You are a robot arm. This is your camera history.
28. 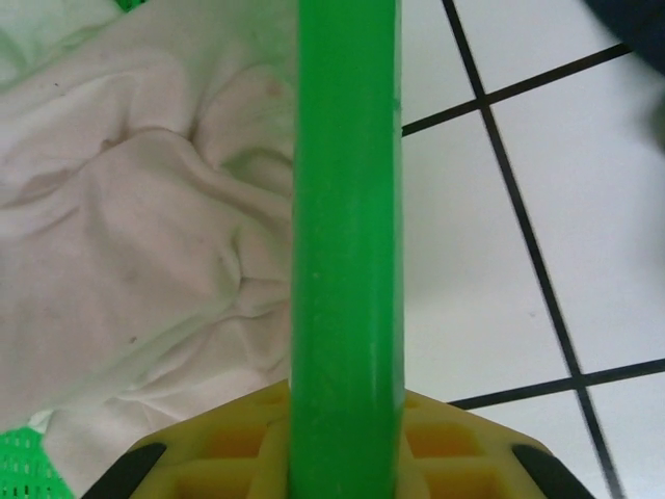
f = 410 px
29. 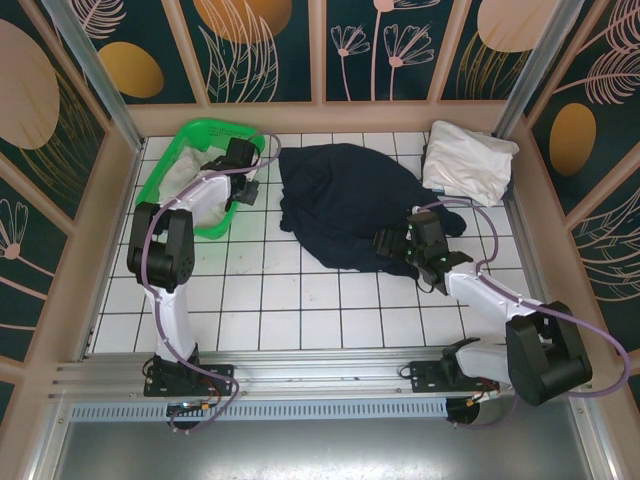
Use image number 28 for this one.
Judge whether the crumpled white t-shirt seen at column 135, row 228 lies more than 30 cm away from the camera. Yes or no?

No.

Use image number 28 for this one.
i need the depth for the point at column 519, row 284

13.9 cm.

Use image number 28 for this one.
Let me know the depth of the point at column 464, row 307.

14.4 cm.

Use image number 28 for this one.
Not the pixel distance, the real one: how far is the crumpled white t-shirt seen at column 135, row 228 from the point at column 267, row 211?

5.5 cm.

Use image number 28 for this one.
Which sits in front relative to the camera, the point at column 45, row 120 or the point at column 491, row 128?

The point at column 491, row 128.

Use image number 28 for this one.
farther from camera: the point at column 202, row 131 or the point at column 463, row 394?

The point at column 202, row 131.

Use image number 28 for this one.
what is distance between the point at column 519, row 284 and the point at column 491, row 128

5.5 cm.

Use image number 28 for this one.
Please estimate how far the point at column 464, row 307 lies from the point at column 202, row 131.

12.4 cm.

